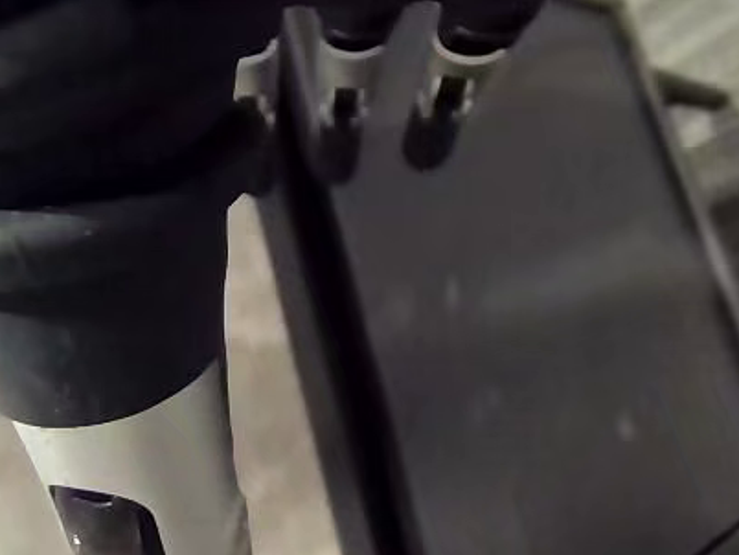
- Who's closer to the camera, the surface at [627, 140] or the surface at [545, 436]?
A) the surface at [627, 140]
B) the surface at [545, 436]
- B
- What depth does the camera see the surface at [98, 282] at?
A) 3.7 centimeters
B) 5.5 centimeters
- B
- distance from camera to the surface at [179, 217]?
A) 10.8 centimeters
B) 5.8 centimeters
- B
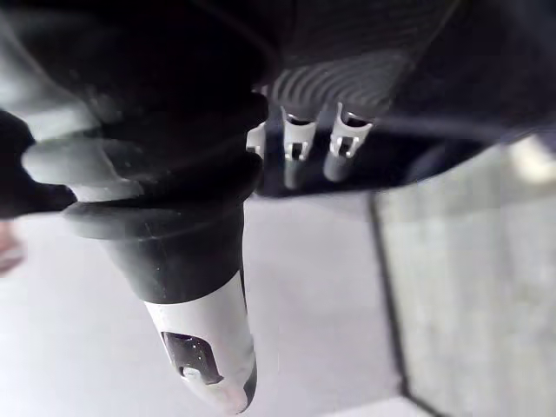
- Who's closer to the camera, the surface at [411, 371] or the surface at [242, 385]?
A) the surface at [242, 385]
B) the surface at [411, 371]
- A
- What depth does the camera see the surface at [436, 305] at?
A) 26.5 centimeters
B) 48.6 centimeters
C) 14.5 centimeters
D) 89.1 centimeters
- D
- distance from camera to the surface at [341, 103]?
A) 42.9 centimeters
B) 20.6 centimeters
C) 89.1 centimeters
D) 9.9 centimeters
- D
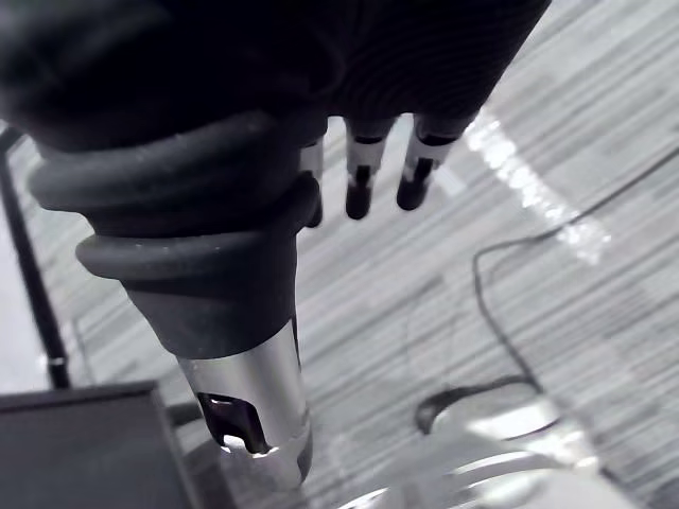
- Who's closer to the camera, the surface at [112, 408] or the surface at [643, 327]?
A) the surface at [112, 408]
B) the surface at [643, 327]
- A
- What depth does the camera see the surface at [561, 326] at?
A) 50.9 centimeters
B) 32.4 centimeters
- A
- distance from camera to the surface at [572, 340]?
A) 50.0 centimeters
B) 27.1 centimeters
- A
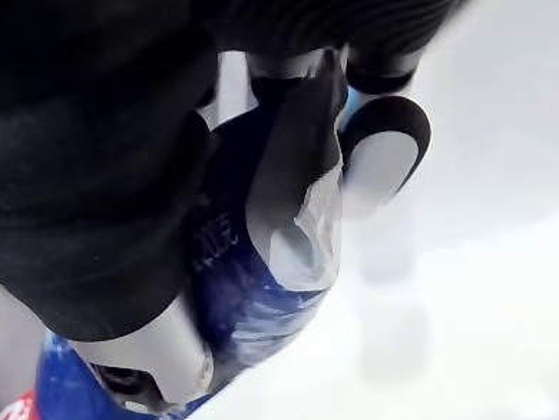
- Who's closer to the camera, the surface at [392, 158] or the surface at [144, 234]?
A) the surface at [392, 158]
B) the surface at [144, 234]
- B
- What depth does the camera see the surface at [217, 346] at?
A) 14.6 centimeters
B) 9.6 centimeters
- B
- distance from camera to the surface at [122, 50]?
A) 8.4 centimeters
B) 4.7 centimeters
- B
